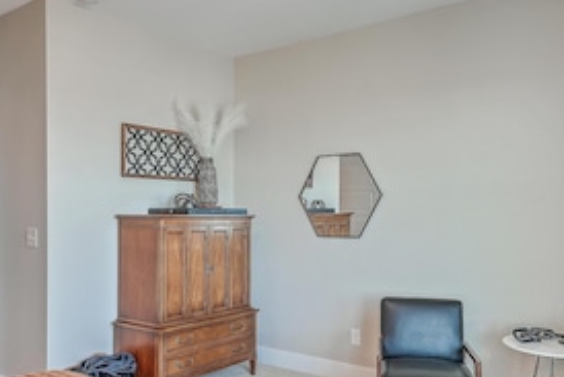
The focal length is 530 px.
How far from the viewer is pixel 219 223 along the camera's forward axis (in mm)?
4110

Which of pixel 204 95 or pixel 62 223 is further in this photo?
pixel 204 95

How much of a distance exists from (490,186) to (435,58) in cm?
99

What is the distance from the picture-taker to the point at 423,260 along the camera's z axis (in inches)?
151

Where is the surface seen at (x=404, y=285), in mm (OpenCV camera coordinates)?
(903, 728, 3924)

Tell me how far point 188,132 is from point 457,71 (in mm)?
2078

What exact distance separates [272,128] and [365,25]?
1155 millimetres

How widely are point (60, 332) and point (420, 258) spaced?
2.59 m

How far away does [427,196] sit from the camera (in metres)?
3.83

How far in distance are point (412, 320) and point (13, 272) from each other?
282 cm

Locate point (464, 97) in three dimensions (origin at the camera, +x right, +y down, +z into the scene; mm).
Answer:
(1247, -614, 3711)

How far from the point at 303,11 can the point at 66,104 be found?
1804 mm

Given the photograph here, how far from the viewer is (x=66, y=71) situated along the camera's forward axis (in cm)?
368

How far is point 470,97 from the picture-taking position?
3684 millimetres

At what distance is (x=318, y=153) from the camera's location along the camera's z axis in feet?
14.5

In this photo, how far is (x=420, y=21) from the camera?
3.91 m

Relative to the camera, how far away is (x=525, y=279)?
3410 millimetres

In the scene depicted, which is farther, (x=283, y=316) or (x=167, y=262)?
(x=283, y=316)

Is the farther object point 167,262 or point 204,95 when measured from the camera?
point 204,95

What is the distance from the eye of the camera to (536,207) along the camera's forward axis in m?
3.40

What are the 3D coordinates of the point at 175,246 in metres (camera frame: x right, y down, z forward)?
(-0.77, 0.42, 3.78)
